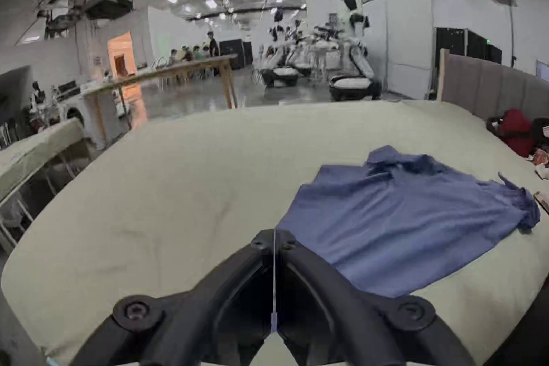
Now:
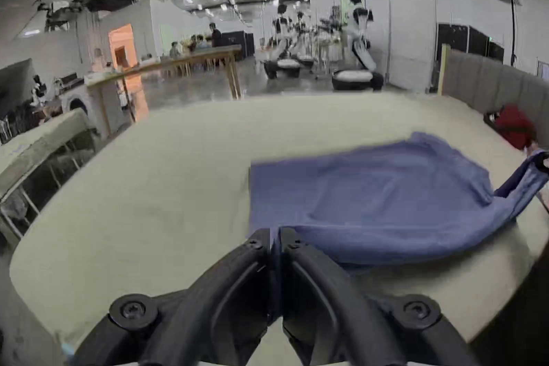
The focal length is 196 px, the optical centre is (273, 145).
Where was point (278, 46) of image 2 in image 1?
[275, 55]
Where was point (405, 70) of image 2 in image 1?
[404, 77]
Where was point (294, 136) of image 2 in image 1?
[287, 148]
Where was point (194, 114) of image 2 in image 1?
[186, 125]
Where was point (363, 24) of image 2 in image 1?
[359, 31]
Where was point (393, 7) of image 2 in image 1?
[390, 13]
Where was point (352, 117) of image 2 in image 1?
[349, 127]
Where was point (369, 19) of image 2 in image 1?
[366, 26]
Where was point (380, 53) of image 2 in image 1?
[378, 60]
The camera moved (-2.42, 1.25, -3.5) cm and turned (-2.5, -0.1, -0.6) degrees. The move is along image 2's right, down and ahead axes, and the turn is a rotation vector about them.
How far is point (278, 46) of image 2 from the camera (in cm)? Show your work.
Match in image 1: (275, 55)
Lens distortion: too large to triangulate
Estimated depth ~ 346.5 cm
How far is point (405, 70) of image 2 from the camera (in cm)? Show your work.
Match in image 1: (404, 77)
Lens distortion: too large to triangulate
Estimated depth ~ 254.1 cm
